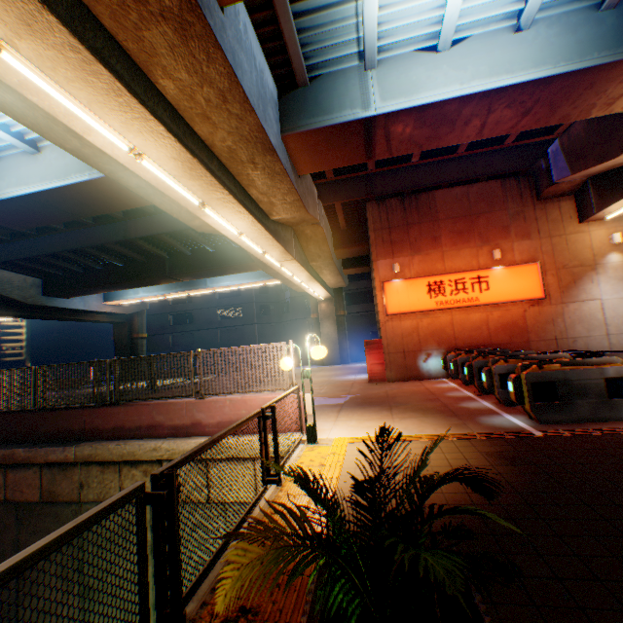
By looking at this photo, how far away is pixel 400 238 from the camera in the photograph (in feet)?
49.4

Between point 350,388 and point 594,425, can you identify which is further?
point 350,388

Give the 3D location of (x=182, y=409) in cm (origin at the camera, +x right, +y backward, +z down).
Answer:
(-327, -789, 248)

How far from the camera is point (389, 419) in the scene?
7.91m

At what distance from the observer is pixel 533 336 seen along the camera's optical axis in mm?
13578

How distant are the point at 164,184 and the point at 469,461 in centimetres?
849

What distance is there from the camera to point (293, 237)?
49.5 feet

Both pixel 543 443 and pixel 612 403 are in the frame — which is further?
pixel 612 403

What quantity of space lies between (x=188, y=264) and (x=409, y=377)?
52.0 feet

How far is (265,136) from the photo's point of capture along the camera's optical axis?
278 inches

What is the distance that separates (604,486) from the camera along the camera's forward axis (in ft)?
12.6

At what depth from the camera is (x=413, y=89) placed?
775 cm

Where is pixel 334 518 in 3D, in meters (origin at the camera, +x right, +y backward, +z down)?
(0.15, -2.01, 1.33)

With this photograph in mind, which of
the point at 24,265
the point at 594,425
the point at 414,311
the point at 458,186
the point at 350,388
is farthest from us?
the point at 24,265

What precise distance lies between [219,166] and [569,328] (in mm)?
15106

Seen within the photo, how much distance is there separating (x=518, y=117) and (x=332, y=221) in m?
11.1

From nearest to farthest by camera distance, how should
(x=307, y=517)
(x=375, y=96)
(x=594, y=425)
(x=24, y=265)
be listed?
(x=307, y=517) → (x=594, y=425) → (x=375, y=96) → (x=24, y=265)

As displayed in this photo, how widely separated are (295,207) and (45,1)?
766 cm

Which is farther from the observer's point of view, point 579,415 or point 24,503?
point 24,503

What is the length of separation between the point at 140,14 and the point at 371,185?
12727 millimetres

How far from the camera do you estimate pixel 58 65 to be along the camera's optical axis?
4297 millimetres

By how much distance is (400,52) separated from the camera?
7.87 m

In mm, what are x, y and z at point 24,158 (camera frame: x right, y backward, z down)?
(-9261, -10062, -4953)
